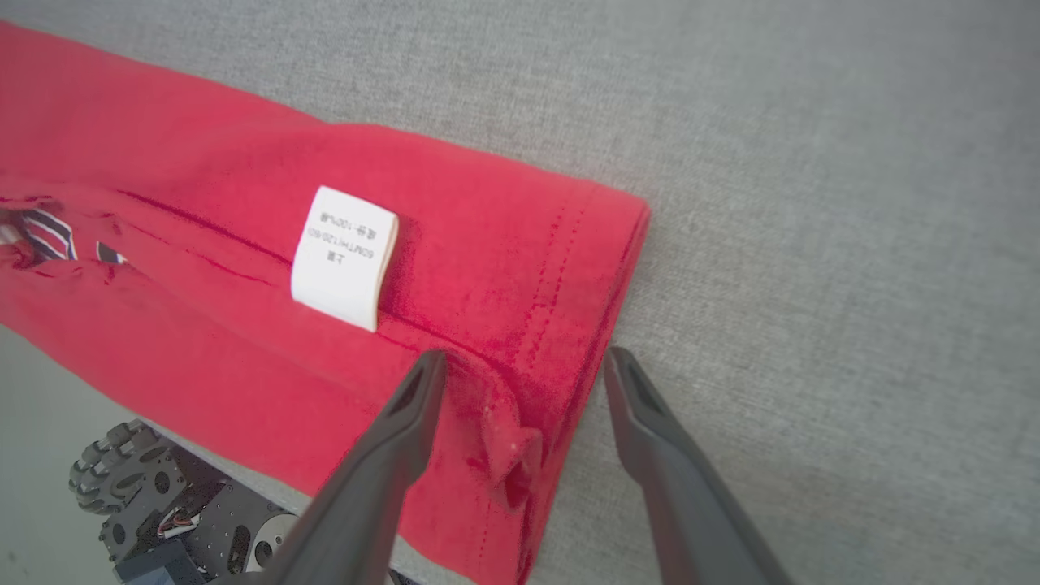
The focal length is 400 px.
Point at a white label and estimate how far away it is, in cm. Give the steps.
Pixel: (345, 256)
Edges: (327, 314), (366, 200)
Size in the image = √((366 − 327)² + (314 − 200)²) = 120 px
Physical size ≈ 3.3 cm
Distance from the camera = focal length × physical size ÷ size in the image = 400 × 3.3 ÷ 120 = 11.0 cm
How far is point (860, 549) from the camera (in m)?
0.09
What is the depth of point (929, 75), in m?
0.09
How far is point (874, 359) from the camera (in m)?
0.09
